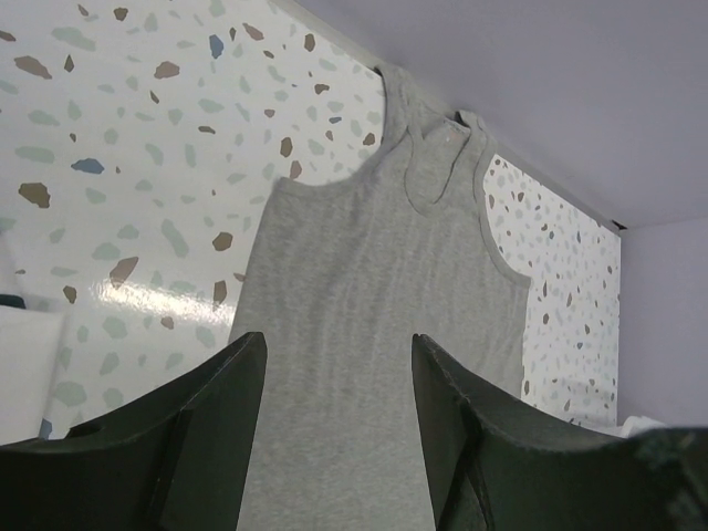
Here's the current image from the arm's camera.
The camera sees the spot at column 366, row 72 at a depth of 18.8 in.
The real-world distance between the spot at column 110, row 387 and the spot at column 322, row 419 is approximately 7.2 in.
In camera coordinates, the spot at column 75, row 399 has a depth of 11.5 in.
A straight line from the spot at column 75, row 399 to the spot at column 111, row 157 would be 6.9 in long.
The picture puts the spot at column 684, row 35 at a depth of 16.4 in.
